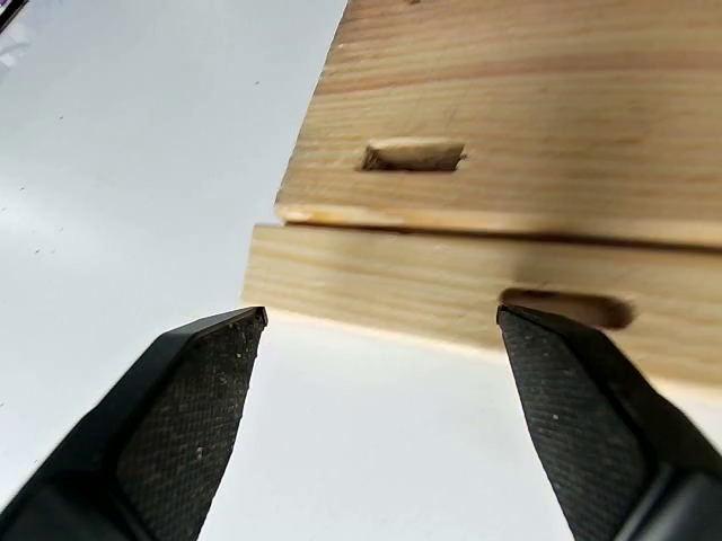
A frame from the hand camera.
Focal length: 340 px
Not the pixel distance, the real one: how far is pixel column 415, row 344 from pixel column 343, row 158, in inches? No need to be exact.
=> They're about 3 in apart.
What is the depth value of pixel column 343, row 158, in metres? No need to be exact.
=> It's about 0.13 m away.
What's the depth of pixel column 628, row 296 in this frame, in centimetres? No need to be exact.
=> The depth is 9 cm.
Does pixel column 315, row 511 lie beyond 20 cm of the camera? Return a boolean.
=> False
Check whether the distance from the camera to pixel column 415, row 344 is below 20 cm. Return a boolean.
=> True
